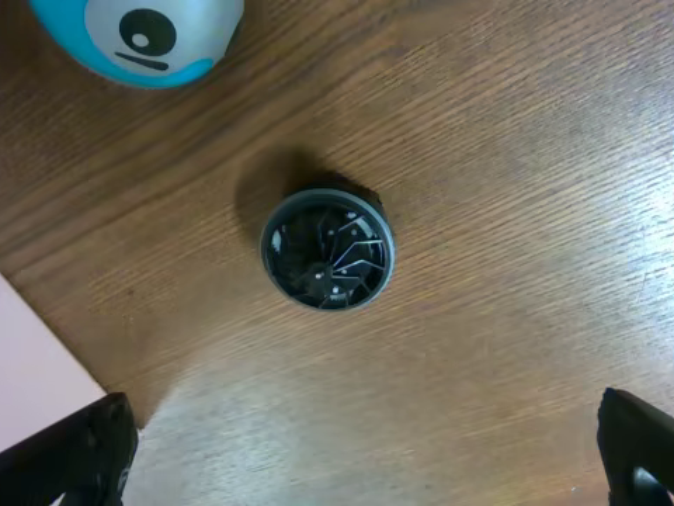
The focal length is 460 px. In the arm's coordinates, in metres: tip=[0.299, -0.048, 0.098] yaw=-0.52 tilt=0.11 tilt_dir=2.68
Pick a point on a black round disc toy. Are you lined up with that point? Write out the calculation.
Black round disc toy: at (327, 245)
Spot straight below the gripper: (380, 248)
Error right in the picture ~ -0.020 m
Error up in the picture ~ 0.001 m
Picture right, in the arm's axes = (cos(yaw), sin(yaw)) = (cos(-0.52), sin(-0.52)) = (0.868, -0.497)
Picture up, in the arm's axes = (-sin(yaw), cos(yaw)) = (0.497, 0.868)
Move = error right * picture right + error up * picture up = -0.020 * (0.868, -0.497) + 0.001 * (0.497, 0.868) = (-0.017, 0.011) m
Goal = tip + move = (0.299, -0.048) + (-0.017, 0.011) = (0.282, -0.037) m
Length of the move = sqrt((-0.017)**2 + 0.011**2) = 0.02025 m
Lined up (within 0.02 m)? 0.02025 >= 0.02, so no
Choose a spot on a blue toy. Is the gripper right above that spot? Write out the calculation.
Blue toy: at (150, 42)
Spot straight below the gripper: (380, 248)
Error right in the picture ~ -0.062 m
Error up in the picture ~ 0.070 m
Picture right, in the arm's axes = (cos(yaw), sin(yaw)) = (cos(-0.52), sin(-0.52)) = (0.868, -0.497)
Picture up, in the arm's axes = (-sin(yaw), cos(yaw)) = (0.497, 0.868)
Move = error right * picture right + error up * picture up = -0.062 * (0.868, -0.497) + 0.070 * (0.497, 0.868) = (-0.019, 0.092) m
Goal = tip + move = (0.299, -0.048) + (-0.019, 0.092) = (0.280, 0.044) m
Length of the move = sqrt((-0.019)**2 + 0.092**2) = 0.094 m
Lined up (within 0.02 m)? 0.094 >= 0.02, so no
